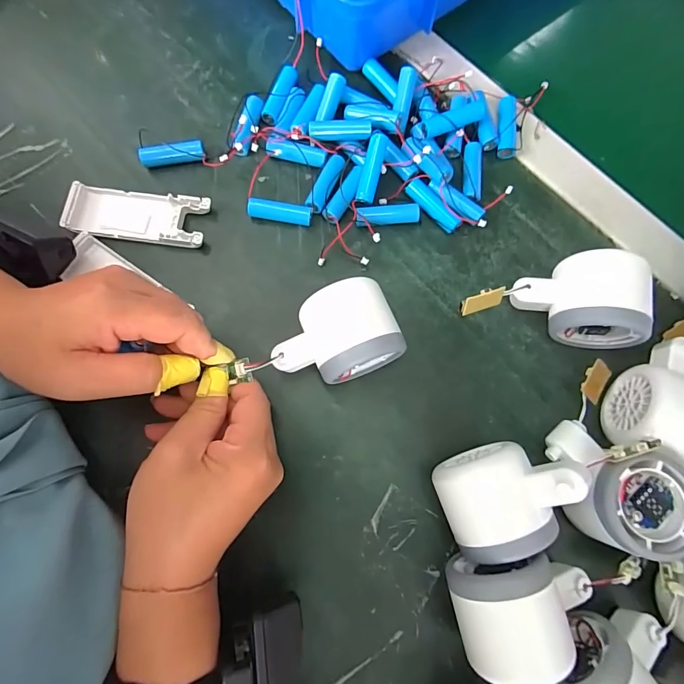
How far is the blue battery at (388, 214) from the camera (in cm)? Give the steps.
Edge pixels: (356, 218), (420, 212)
Real size ≈ 5.1 cm
Size in the image = √((420 − 356)² + (218 − 212)²) = 64 px
Focal length ≈ 390 px
Distance = focal length × real size ÷ size in the image = 390 × 5.1 ÷ 64 = 31.1 cm
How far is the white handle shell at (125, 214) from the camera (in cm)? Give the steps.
Edge pixels: (61, 216), (203, 234)
Real size ≈ 11.1 cm
Size in the image = √((203 − 61)² + (234 − 216)²) = 143 px
Distance = focal length × real size ÷ size in the image = 390 × 11.1 ÷ 143 = 30.3 cm
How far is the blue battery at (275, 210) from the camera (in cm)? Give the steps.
Edge pixels: (247, 206), (312, 217)
Real size ≈ 5.2 cm
Size in the image = √((312 − 247)² + (217 − 206)²) = 66 px
Distance = focal length × real size ÷ size in the image = 390 × 5.2 ÷ 66 = 30.7 cm
